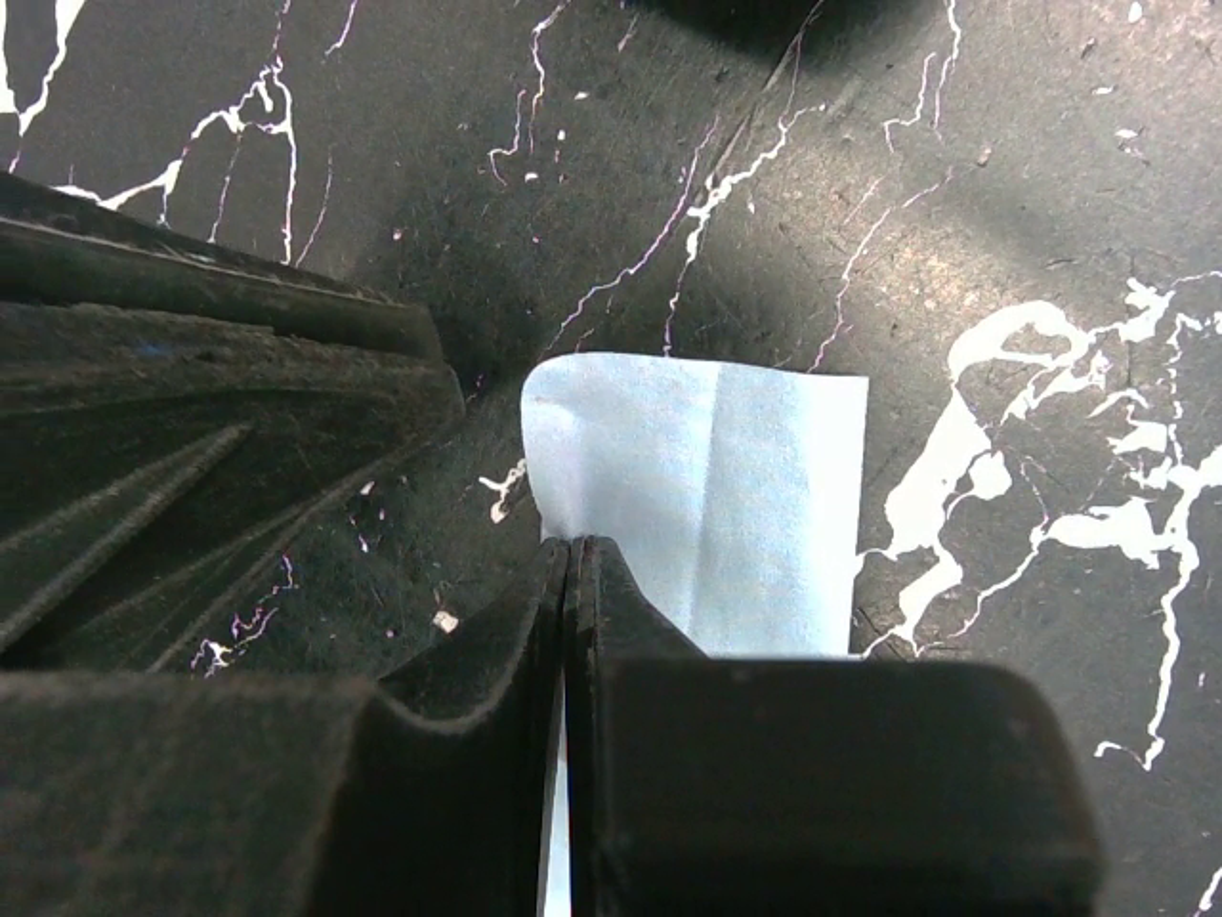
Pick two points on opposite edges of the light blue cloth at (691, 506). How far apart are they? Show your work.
Physical span ≈ 6.3 cm
Edge pixels: (533, 494), (857, 519)
Apparent span = sqrt((857 - 533)^2 + (519 - 494)^2) = 325 px
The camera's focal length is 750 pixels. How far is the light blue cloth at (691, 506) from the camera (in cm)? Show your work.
Depth = focal length * physical span / apparent span = 750 * 6.3 / 325 = 14.5 cm
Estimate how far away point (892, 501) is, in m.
0.140
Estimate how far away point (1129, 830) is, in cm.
14.4
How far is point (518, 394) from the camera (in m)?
0.150
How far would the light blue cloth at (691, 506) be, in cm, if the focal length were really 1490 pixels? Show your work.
Depth = focal length * physical span / apparent span = 1490 * 6.3 / 325 = 28.9 cm
